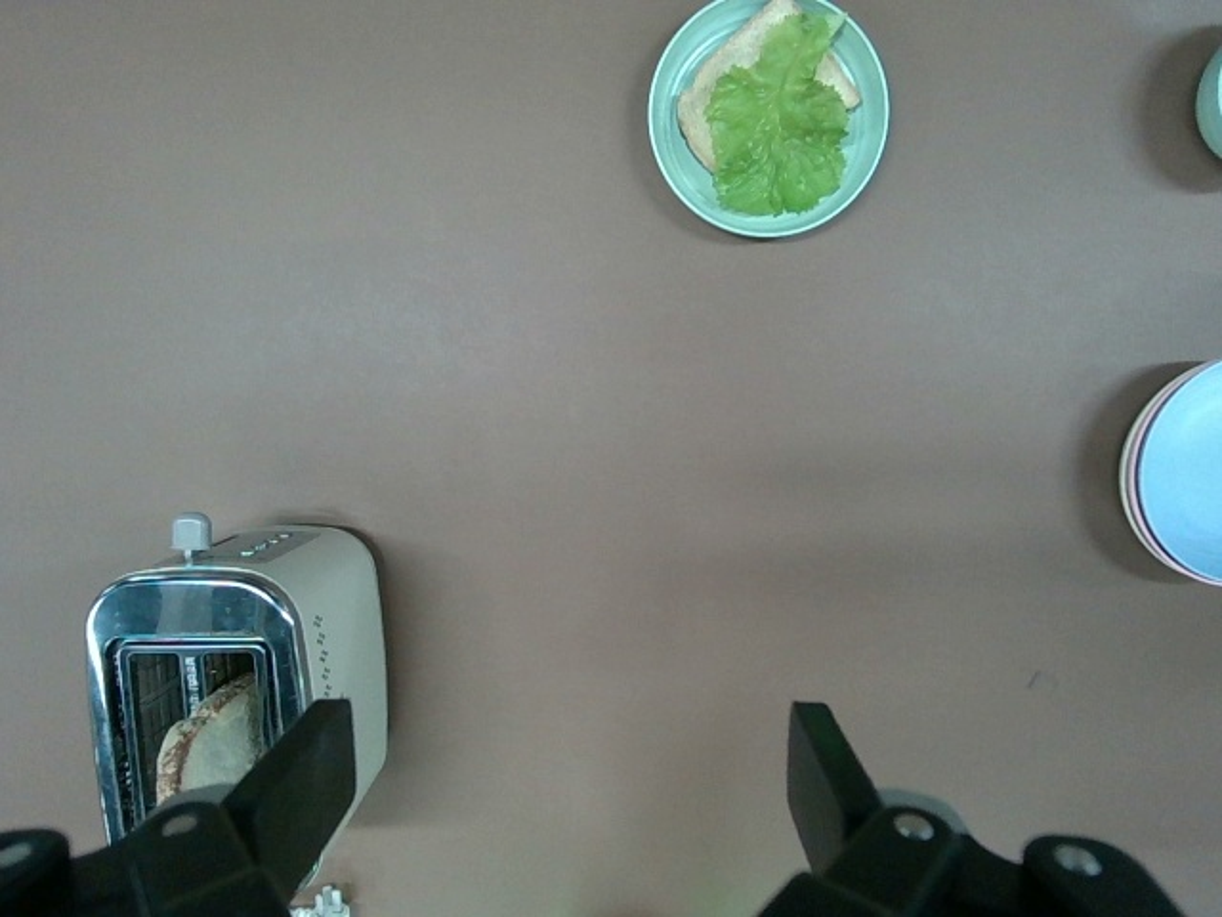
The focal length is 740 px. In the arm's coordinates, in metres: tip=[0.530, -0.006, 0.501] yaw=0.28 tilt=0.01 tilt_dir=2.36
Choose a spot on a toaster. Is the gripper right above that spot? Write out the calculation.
Toaster: pixel (270, 612)
Where the gripper would land: (610, 493)
Error right in the picture ≈ -0.233 m
Error up in the picture ≈ -0.058 m
Picture right, in the arm's axes = (cos(yaw), sin(yaw)) = (cos(0.28), sin(0.28)) = (0.961, 0.276)
Picture up, in the arm's axes = (-sin(yaw), cos(yaw)) = (-0.276, 0.961)
Move = error right × picture right + error up × picture up = -0.233 × (0.961, 0.276) + (-0.058) × (-0.276, 0.961) = (-0.208, -0.120) m
Goal = tip + move = (0.530, -0.006) + (-0.208, -0.120) = (0.322, -0.126) m
Length of the move = √((-0.208)² + (-0.120)²) = 0.240 m
Lined up (within 0.02 m)? 0.240 ≥ 0.02, so no
